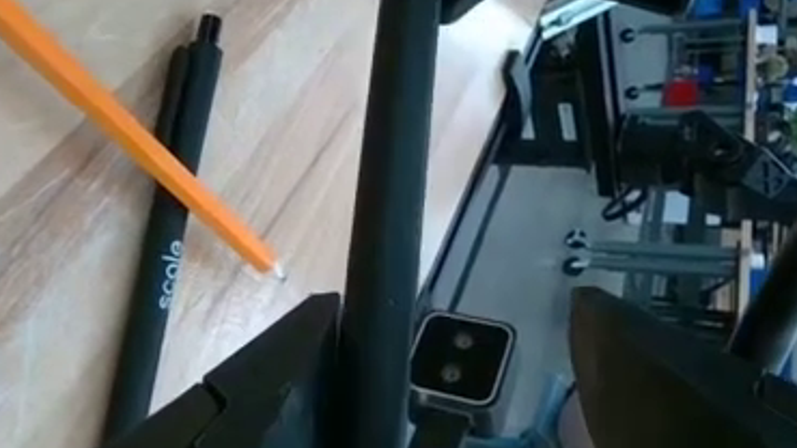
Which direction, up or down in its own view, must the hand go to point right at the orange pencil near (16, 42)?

up

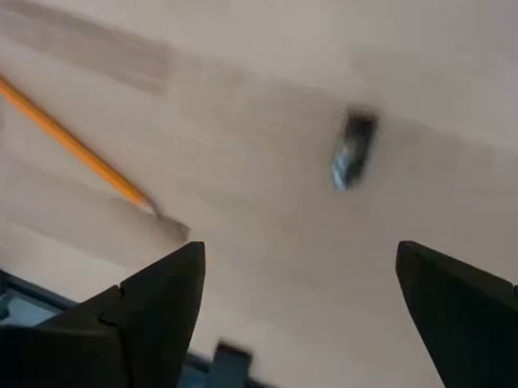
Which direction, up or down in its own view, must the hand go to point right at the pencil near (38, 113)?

up

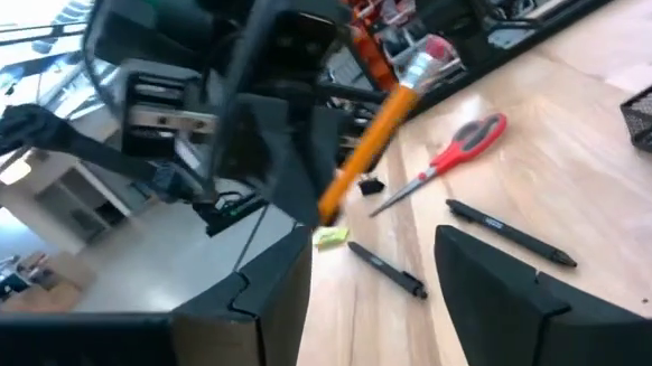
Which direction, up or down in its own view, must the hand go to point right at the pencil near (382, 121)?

up

